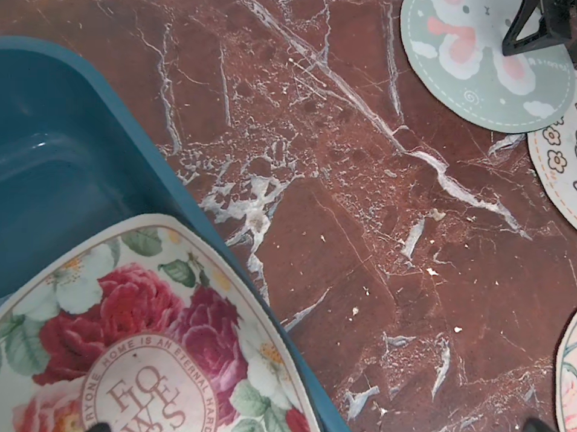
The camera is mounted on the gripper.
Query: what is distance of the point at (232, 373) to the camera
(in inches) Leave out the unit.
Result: 8
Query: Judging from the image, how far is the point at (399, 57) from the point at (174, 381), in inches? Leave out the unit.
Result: 12
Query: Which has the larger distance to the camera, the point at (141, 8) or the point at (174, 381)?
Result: point at (141, 8)
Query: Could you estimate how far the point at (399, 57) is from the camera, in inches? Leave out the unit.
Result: 14
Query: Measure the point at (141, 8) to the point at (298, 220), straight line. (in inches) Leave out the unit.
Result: 8
